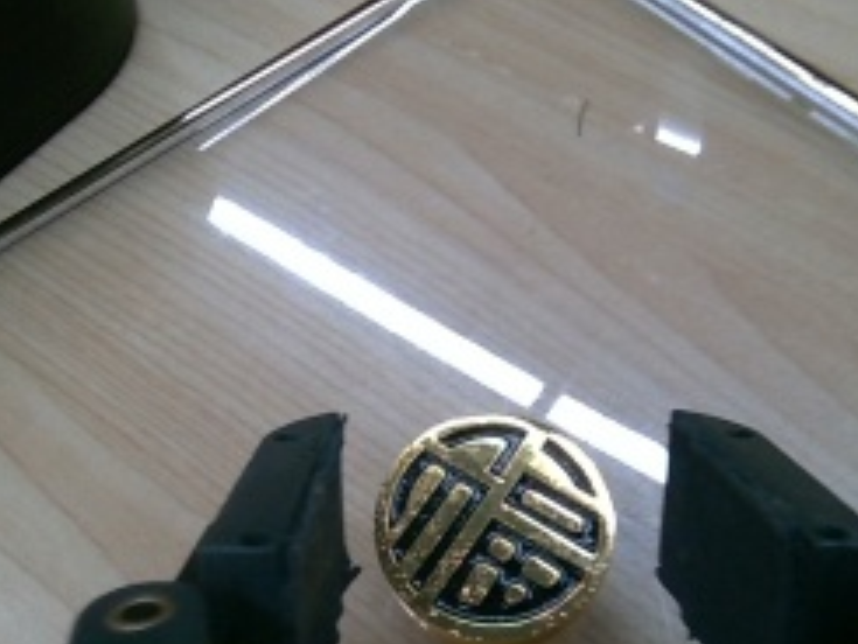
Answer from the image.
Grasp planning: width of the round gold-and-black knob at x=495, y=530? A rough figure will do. about 0.03 metres
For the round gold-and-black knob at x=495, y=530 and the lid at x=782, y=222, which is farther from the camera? the lid
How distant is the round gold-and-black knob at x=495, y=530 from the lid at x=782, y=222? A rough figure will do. about 0.10 metres
